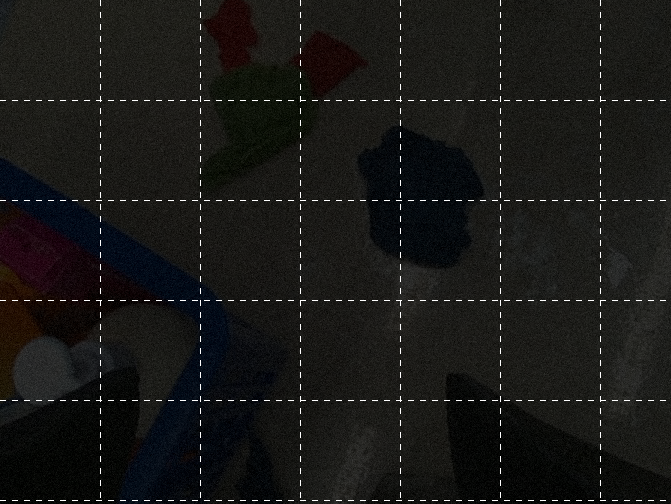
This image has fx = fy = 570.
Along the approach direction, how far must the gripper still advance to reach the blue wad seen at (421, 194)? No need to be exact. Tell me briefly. 0.23 metres in the pointing direction.
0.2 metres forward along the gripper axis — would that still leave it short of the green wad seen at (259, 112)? Yes.
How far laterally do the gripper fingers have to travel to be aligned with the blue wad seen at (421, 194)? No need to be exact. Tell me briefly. 0.08 metres to the right, roughly.
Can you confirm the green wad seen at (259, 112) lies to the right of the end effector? No.
